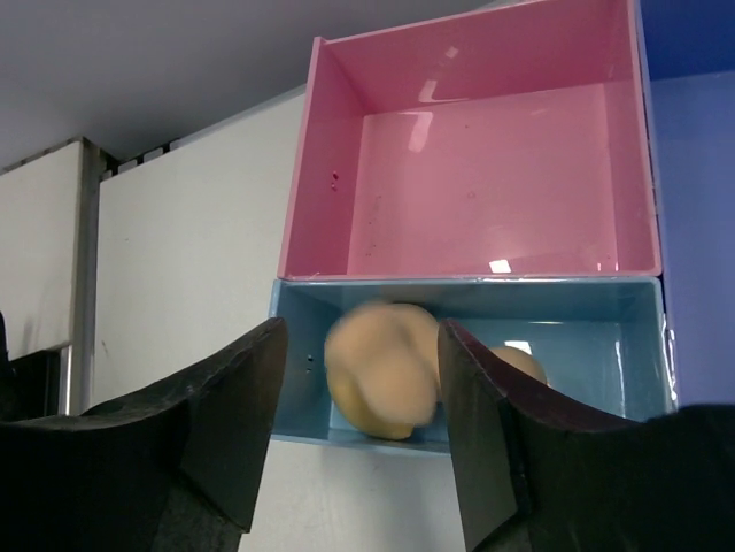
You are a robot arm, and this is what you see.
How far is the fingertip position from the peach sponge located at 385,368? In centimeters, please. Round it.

It's 7 centimeters.

